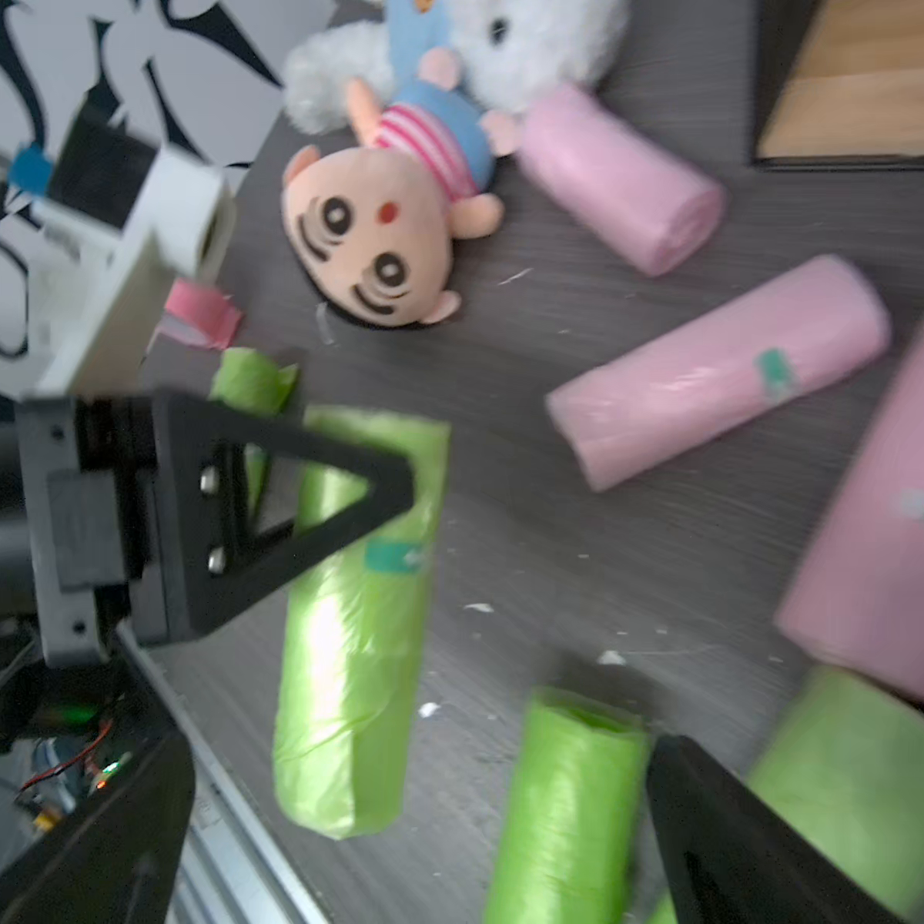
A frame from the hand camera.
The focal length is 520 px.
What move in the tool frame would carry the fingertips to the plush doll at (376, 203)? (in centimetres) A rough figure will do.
left: 4 centimetres / up: 8 centimetres / forward: 30 centimetres
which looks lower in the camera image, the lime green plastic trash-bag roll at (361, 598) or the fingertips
the fingertips
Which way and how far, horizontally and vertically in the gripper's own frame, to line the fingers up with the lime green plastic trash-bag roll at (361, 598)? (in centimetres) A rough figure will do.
left: 3 centimetres / down: 3 centimetres
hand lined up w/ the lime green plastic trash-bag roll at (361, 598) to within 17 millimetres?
no
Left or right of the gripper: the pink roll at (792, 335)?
right
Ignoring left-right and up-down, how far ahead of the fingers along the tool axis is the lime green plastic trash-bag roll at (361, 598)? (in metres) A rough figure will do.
about 0.08 metres
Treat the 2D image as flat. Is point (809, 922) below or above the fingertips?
below
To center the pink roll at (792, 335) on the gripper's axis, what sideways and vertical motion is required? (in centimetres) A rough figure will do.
right: 15 centimetres / up: 4 centimetres
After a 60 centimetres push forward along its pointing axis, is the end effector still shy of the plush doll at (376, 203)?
no
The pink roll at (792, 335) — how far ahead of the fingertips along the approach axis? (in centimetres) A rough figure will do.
about 15 centimetres
